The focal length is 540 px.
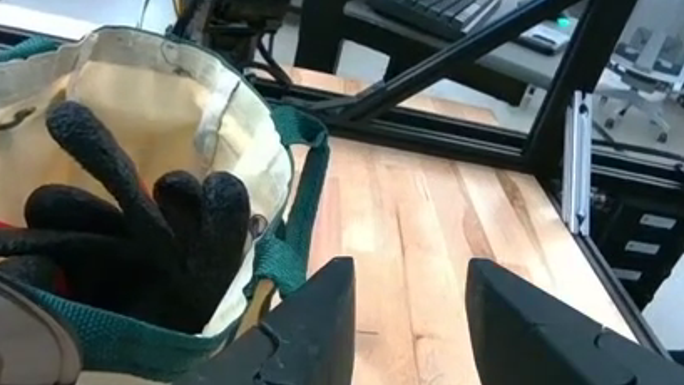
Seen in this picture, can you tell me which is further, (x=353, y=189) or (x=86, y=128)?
(x=353, y=189)

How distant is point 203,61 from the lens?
224 millimetres

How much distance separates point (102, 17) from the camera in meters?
2.902

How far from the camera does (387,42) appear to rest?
0.795 meters

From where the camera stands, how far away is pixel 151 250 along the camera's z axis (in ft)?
0.647

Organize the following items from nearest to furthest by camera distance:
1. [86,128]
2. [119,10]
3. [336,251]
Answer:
[86,128] < [336,251] < [119,10]

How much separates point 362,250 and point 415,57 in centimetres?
44.5

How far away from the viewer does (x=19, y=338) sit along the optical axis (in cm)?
11.9

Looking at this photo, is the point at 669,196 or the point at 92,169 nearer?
the point at 92,169

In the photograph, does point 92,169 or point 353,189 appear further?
point 353,189

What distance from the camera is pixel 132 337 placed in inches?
5.49

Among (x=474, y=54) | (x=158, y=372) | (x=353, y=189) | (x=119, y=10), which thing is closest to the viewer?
(x=158, y=372)

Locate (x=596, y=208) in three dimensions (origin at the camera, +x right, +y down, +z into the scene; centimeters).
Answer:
(29.7, 1.9, 61.9)

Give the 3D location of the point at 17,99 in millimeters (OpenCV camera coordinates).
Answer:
(-120, -35, 204)

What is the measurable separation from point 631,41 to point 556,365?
3713mm

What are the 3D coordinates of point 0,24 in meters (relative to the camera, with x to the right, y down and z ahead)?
(-0.353, -0.174, 0.569)

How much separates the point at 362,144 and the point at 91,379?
1.479ft

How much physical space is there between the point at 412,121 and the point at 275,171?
0.434 m

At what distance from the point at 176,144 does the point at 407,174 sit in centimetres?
34.1

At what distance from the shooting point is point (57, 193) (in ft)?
0.624

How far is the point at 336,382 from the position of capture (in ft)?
0.265

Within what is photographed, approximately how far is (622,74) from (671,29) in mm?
364

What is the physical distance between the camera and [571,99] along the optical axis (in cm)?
55.8
